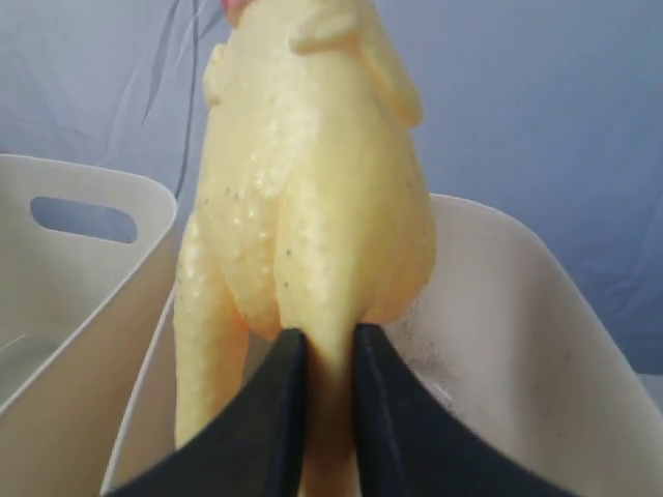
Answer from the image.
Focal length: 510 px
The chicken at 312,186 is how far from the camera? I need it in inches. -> That's 4.8 in.
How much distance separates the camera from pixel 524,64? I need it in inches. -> Somewhere near 16.1 in.
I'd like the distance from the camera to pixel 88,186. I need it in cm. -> Roughly 33.1 cm.
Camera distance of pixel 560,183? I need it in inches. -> Roughly 18.0 in from the viewpoint.
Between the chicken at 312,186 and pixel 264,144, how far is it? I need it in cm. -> My estimate is 2.0 cm.
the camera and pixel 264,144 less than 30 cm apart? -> Yes.
